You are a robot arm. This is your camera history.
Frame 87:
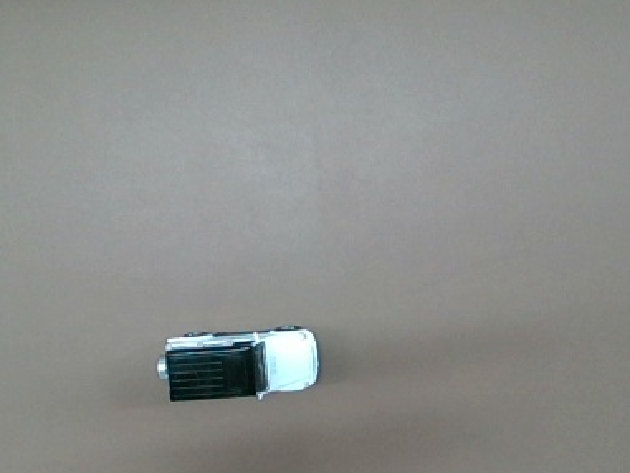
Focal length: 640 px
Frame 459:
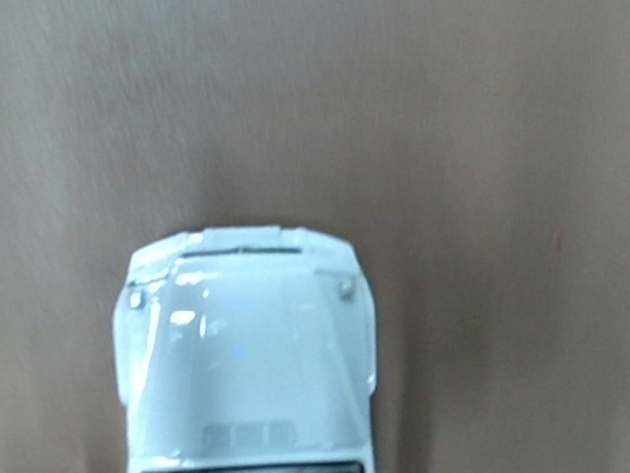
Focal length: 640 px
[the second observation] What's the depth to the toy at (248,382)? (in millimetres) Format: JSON {"answer_mm": 122}
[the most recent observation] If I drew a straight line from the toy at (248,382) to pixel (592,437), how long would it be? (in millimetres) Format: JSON {"answer_mm": 93}
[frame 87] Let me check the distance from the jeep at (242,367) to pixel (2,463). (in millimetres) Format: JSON {"answer_mm": 249}
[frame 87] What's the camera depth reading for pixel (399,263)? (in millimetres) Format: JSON {"answer_mm": 555}
